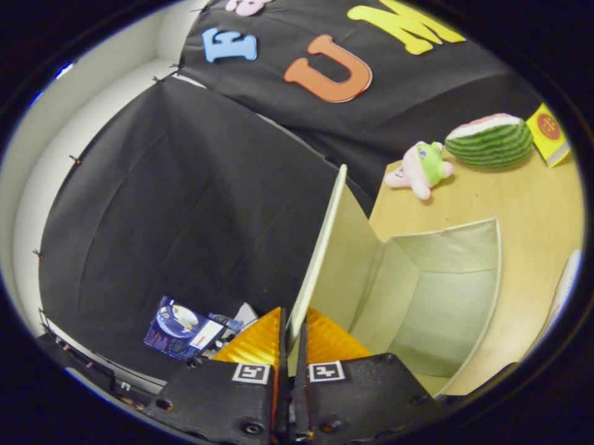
Q1. Measure how far the blue packet seen at (183, 334) and the plush toy seen at (422, 168) are from each other.
A1. The distance is about 49.6 inches.

Q2. How far from the spot at (234, 301) is the storage box seen at (443, 296)?
A2. About 38.3 inches, straight-line.

Q3. What's the camera's distance to the spot at (234, 212)?
A3. Roughly 35.5 inches from the viewpoint.

Q4. Say the depth of the blue packet seen at (183, 334).
A4. Depth: 28.4 inches.

Q5. Camera-to-storage box seen at (443, 296) range?
A5. About 11.1 inches from the camera.

Q6. how far away is the spot at (234, 301) from the camera in this shot
A6. The camera is 37.6 inches from the spot at (234, 301).

